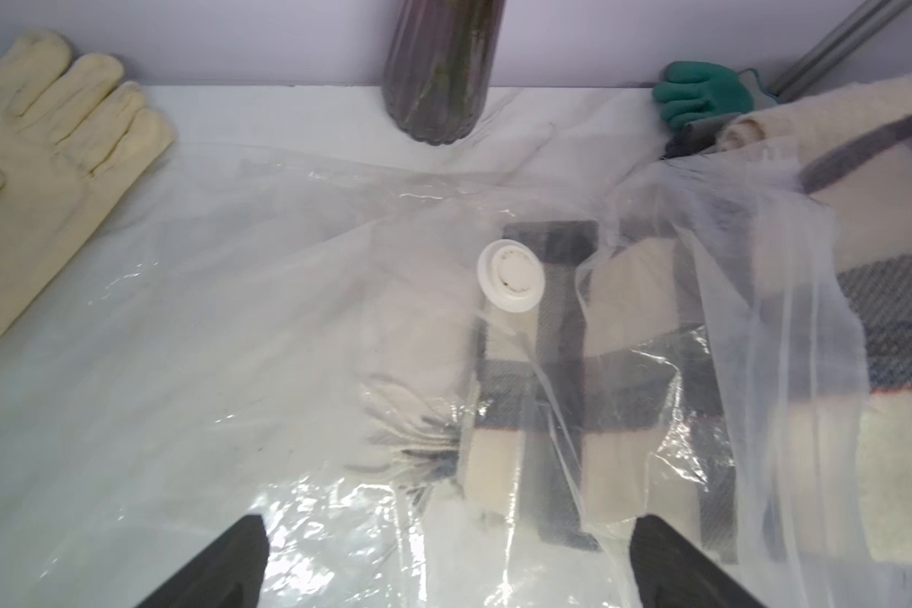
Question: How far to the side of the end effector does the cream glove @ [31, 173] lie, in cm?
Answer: 30.9 cm to the left.

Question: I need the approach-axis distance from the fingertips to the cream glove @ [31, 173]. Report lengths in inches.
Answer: About 8.7 in.

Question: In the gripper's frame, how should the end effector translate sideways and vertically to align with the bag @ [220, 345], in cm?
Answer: 17.6 cm to the left; 4.8 cm down.

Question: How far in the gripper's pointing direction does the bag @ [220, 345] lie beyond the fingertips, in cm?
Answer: About 17.5 cm.

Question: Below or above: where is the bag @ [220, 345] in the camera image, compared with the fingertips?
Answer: Above.

